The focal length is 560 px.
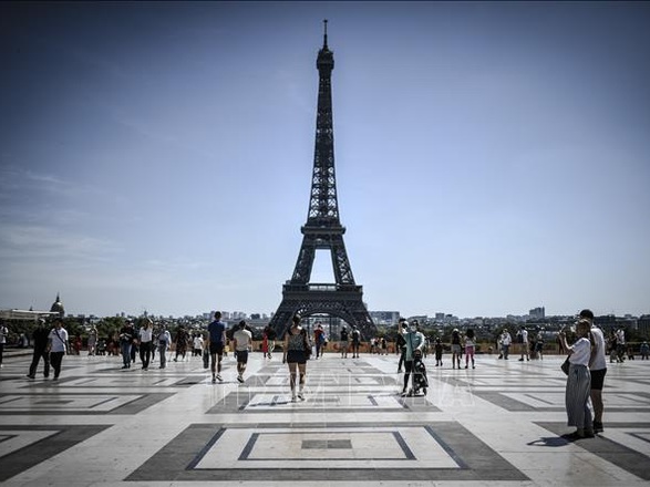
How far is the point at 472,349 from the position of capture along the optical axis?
71.3 feet

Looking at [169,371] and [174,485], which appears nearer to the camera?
[174,485]

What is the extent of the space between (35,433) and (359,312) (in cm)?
6634

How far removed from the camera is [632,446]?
23.9 feet

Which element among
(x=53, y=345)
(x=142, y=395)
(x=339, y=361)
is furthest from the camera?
(x=339, y=361)

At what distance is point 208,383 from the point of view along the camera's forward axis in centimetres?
1528

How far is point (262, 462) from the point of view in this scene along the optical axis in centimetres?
655

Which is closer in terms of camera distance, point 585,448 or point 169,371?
point 585,448

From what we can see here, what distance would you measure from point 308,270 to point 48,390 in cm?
6488

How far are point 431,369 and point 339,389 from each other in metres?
8.41

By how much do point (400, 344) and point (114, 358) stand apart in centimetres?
1783

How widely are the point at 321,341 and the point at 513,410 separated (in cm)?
1749

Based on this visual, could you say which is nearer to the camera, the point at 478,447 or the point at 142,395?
the point at 478,447

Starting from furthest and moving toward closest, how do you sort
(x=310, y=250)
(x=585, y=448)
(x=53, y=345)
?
(x=310, y=250) > (x=53, y=345) > (x=585, y=448)

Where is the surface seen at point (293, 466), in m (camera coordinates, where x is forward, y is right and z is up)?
(6.36, -0.35, -2.53)

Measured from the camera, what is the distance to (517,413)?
996cm

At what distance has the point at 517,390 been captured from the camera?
13.6 metres

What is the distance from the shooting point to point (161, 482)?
5769 mm

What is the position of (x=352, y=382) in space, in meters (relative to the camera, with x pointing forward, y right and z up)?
(15.54, 0.77, -3.86)

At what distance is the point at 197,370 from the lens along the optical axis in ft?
66.1

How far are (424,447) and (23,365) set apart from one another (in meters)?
16.6

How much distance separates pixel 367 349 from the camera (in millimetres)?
38899

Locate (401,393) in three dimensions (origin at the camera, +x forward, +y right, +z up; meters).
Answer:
(12.85, 1.76, -3.46)
